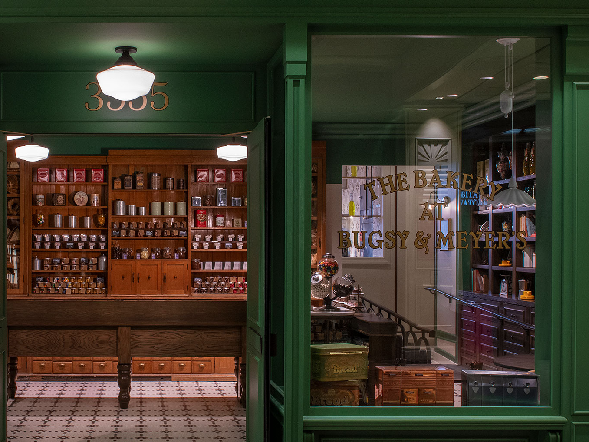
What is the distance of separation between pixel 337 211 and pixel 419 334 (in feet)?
2.85

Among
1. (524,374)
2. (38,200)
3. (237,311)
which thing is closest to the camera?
(524,374)

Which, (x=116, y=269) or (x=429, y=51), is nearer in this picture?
(x=429, y=51)

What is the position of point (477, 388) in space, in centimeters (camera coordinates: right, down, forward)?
(102, 96, 386)

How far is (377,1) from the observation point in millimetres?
3619

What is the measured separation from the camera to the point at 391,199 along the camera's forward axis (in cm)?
383

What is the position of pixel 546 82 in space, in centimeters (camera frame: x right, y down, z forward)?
(138, -78, 389)

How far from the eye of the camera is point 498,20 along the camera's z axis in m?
3.73

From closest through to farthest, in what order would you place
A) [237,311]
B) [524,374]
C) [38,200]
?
1. [524,374]
2. [237,311]
3. [38,200]

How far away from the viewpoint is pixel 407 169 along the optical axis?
12.8 ft

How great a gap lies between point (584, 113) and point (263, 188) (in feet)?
5.86

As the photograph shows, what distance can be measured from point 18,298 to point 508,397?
4.41 metres

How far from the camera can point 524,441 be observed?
3.81 m

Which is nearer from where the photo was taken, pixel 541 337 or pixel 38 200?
pixel 541 337

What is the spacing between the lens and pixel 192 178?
797 cm

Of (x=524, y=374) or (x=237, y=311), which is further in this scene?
(x=237, y=311)

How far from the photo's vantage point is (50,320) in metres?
5.80

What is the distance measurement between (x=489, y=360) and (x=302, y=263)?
4.20 feet

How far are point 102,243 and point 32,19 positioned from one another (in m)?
4.84

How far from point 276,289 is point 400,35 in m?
1.61

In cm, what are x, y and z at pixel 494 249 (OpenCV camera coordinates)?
(111, 16, 387)

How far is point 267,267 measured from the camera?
3711mm

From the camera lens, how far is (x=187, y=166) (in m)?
7.96
